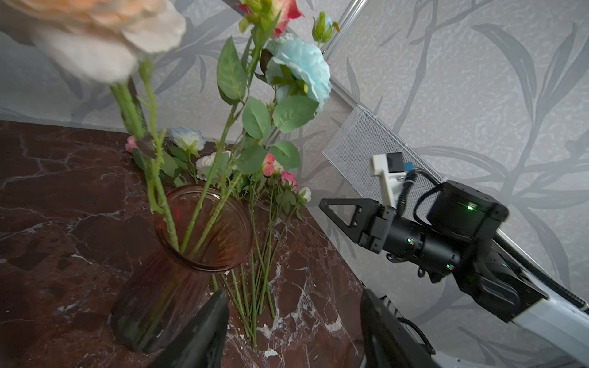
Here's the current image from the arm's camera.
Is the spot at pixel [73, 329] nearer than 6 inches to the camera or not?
No

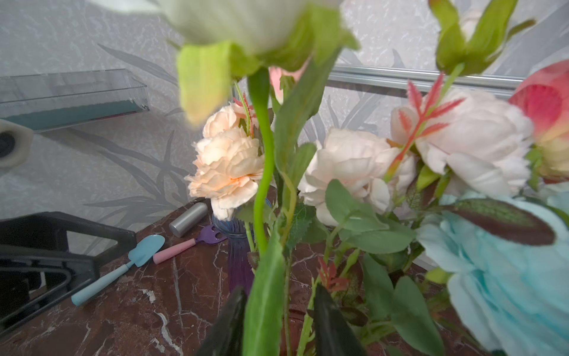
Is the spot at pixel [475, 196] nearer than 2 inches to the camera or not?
No

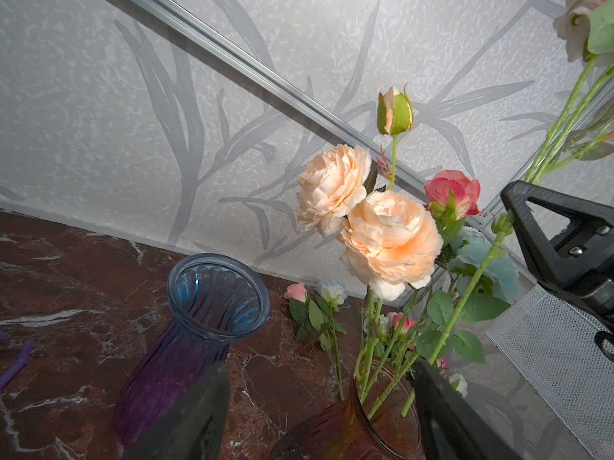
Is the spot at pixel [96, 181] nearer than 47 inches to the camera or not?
Yes

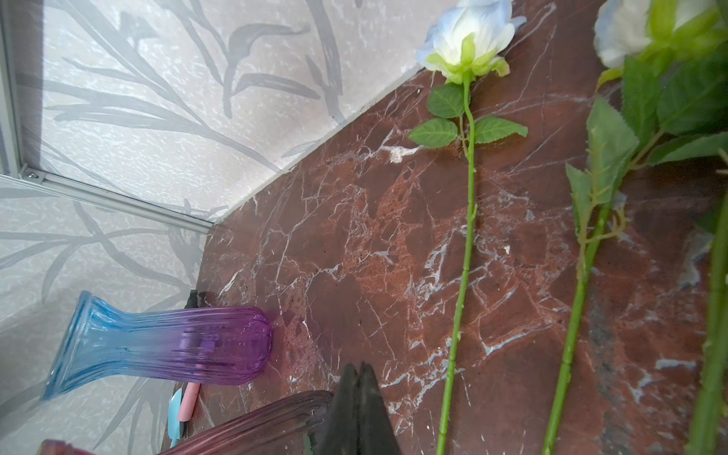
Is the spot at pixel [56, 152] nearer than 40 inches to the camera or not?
Yes

